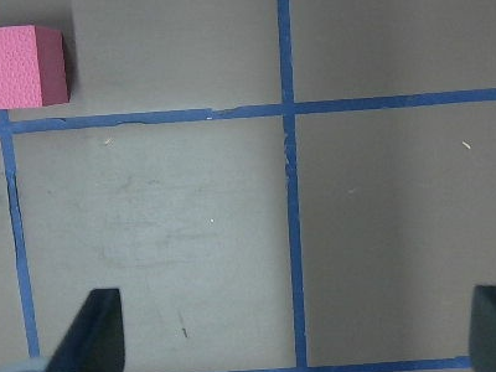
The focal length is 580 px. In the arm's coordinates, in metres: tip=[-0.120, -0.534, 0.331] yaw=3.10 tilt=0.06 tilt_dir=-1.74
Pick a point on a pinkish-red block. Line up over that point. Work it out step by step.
Pinkish-red block: at (11, 66)
Going straight down, the gripper lands at: (274, 145)
Offset right in the picture ≈ -0.191 m
Offset up in the picture ≈ 0.067 m
Picture right, in the arm's axes = (cos(yaw), sin(yaw)) = (cos(3.10), sin(3.10)) = (-0.999, 0.042)
Picture up, in the arm's axes = (-sin(yaw), cos(yaw)) = (-0.042, -0.999)
Move = offset right × picture right + offset up × picture up = -0.191 × (-0.999, 0.042) + 0.067 × (-0.042, -0.999) = (0.188, -0.075) m
Target = tip + move = (-0.120, -0.534) + (0.188, -0.075) = (0.068, -0.609) m
Length of the move = √(0.188² + (-0.075)²) = 0.202 m
Lined up before moving (within 0.02 m)? 0.202 ≥ 0.02, so no
